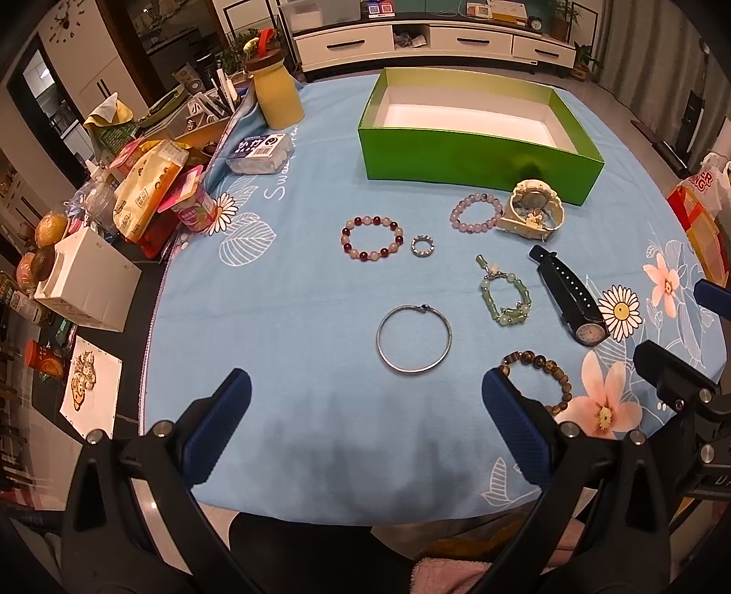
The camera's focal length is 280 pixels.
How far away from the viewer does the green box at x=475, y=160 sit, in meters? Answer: 0.255 meters
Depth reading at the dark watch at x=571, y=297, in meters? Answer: 0.192 meters
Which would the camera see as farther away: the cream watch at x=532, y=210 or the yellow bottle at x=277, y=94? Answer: the yellow bottle
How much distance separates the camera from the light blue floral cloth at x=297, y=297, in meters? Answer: 0.255 meters
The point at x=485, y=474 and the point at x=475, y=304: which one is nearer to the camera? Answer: the point at x=485, y=474
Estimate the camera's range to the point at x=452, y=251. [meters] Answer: 0.255 meters
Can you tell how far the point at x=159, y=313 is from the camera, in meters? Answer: 0.271 meters
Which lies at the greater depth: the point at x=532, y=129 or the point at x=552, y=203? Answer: the point at x=532, y=129
